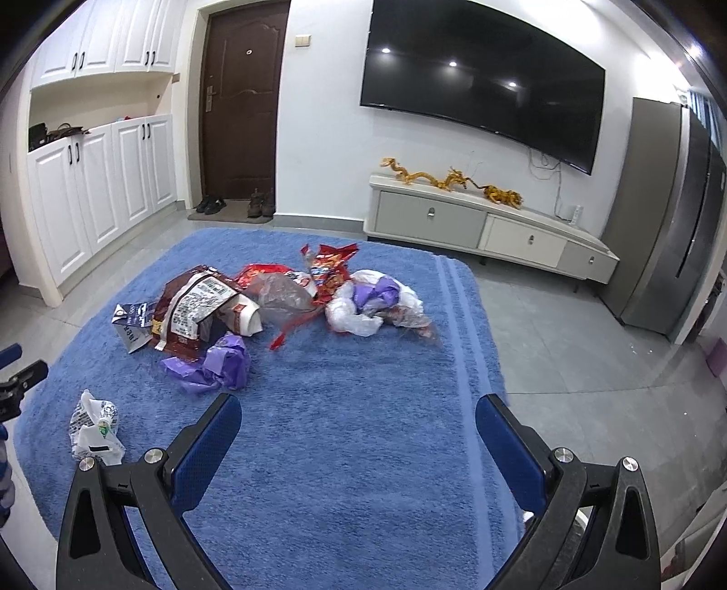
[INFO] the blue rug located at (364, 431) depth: 0.23m
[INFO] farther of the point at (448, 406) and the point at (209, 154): the point at (209, 154)
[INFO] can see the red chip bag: yep
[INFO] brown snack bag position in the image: (193, 309)
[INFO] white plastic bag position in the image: (354, 322)
